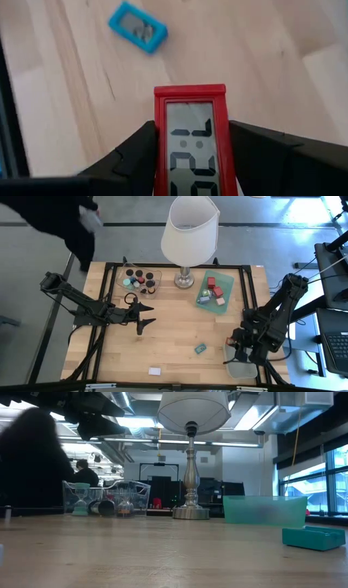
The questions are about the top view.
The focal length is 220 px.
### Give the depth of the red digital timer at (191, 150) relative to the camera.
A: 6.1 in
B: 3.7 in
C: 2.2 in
B

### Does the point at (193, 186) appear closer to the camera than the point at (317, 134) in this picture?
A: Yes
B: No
A

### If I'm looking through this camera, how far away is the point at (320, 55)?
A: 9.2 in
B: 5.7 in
A

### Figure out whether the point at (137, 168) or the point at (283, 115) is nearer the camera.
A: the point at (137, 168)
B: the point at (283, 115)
A

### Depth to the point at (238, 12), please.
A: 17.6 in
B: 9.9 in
B

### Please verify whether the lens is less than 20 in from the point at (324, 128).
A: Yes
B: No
A

